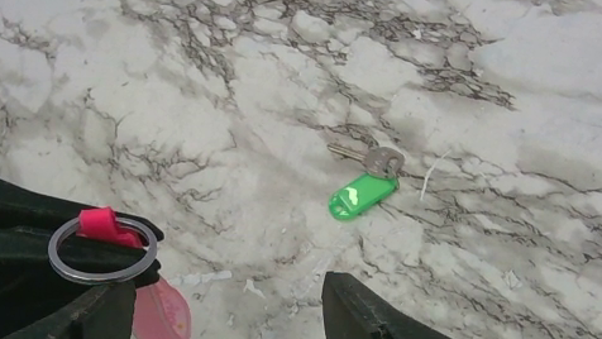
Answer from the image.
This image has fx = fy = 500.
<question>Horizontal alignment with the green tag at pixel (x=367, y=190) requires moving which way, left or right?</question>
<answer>Right</answer>
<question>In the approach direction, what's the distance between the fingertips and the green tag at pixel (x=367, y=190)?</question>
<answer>About 14.4 centimetres</answer>
